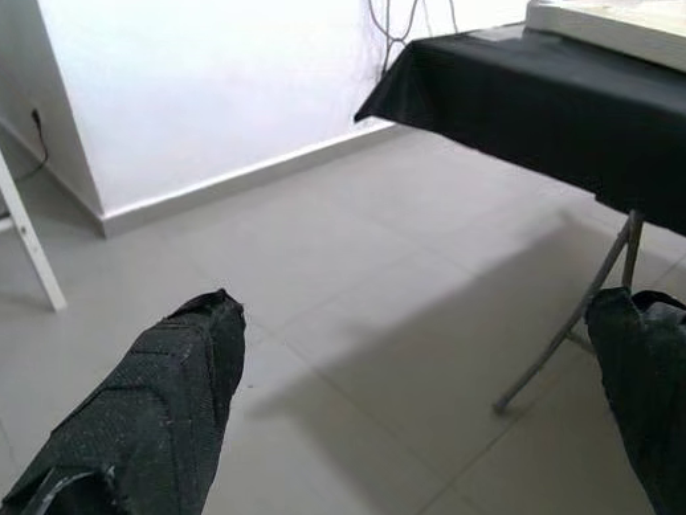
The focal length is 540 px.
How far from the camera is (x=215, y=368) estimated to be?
0.290ft

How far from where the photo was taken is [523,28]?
2.515ft

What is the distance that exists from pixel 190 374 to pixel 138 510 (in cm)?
2.0

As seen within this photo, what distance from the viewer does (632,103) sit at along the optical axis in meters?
0.50

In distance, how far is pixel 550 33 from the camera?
2.414 ft

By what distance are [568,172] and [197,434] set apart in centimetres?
55.3

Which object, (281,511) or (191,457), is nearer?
(191,457)

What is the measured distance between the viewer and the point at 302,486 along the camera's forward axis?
94.9 cm

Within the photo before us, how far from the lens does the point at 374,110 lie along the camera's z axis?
0.73m

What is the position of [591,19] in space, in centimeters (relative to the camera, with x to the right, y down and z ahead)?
(31.7, -30.4, 65.9)

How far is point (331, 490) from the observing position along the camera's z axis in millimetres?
940

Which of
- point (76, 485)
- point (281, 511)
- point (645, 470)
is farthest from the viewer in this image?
point (281, 511)

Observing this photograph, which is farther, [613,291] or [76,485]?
[613,291]

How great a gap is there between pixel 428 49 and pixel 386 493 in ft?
2.39

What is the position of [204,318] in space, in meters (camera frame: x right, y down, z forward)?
(-0.023, 0.010, 0.088)

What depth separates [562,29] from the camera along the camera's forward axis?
700 millimetres

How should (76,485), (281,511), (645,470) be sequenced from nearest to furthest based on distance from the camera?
1. (76,485)
2. (645,470)
3. (281,511)

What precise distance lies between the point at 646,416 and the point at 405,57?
2.202 feet

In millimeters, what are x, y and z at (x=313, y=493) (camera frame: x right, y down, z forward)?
(-51, 414, 936)

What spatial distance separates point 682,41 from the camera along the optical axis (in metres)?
0.56
